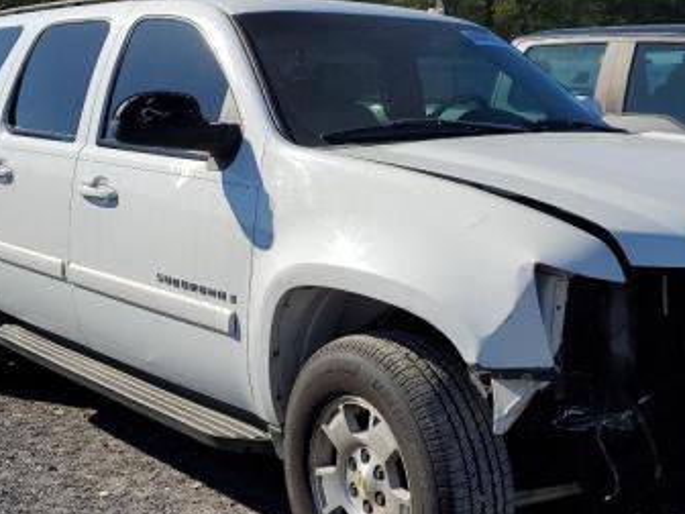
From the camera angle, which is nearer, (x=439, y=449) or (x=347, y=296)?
(x=439, y=449)

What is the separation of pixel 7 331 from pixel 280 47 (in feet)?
7.04

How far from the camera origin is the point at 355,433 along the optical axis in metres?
3.18

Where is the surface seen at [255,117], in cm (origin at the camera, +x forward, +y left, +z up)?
(363, 29, 47)

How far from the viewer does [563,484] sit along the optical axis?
124 inches

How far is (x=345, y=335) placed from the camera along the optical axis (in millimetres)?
3428

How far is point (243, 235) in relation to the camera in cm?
352

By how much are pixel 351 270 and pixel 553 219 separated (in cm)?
64

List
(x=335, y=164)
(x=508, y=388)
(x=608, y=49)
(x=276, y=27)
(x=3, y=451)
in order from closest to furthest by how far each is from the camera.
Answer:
(x=508, y=388)
(x=335, y=164)
(x=276, y=27)
(x=3, y=451)
(x=608, y=49)

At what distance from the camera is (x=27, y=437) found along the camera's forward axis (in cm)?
494

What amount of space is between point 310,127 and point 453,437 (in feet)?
4.12

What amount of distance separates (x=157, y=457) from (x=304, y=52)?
1.89 metres

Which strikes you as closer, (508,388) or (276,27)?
(508,388)

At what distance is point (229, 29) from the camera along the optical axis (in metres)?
3.93

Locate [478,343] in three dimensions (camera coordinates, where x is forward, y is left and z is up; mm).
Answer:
(2732, -345, -220)

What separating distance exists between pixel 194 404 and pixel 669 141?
1.99 m

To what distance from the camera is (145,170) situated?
3971mm

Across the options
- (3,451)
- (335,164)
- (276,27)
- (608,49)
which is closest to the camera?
(335,164)

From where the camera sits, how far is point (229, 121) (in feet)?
12.3

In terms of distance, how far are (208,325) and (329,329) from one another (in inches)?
17.3

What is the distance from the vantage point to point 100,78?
4425 mm

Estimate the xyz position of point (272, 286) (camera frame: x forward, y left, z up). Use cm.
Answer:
(339, 22, -9)
